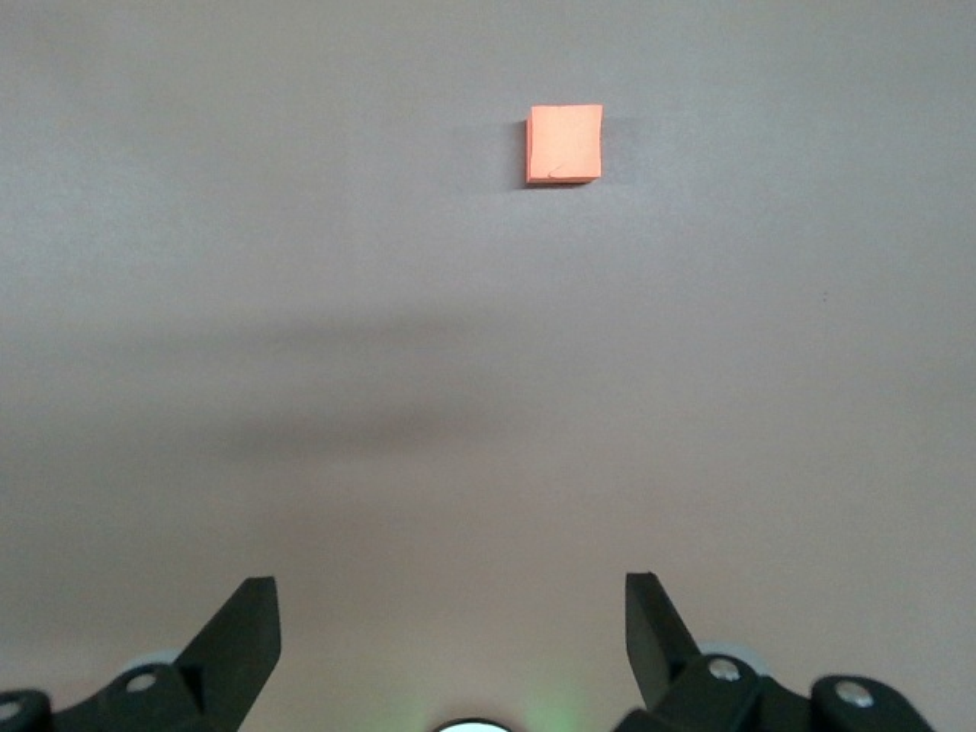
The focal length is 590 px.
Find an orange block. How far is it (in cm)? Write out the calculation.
Location: (560, 133)
Opposite edges: (564, 105), (564, 182)
Size in the image = 182 − 105 = 77 px
Physical size ≈ 6.4 cm
Distance from the camera = focal length × physical size / size in the image = 590 × 6.4 / 77 = 49.0 cm
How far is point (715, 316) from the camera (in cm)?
59.1
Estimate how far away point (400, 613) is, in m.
0.667
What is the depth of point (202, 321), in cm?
59.7
